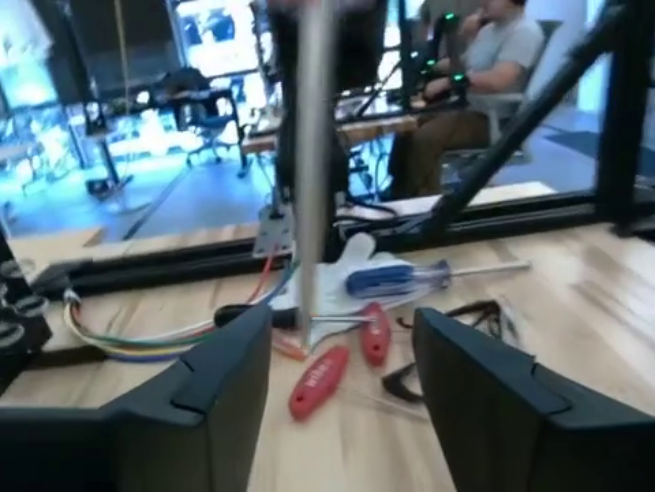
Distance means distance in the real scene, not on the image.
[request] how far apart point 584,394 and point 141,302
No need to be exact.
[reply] 52 centimeters
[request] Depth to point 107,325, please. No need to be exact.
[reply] 48 centimeters
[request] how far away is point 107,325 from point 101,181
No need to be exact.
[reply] 423 centimeters
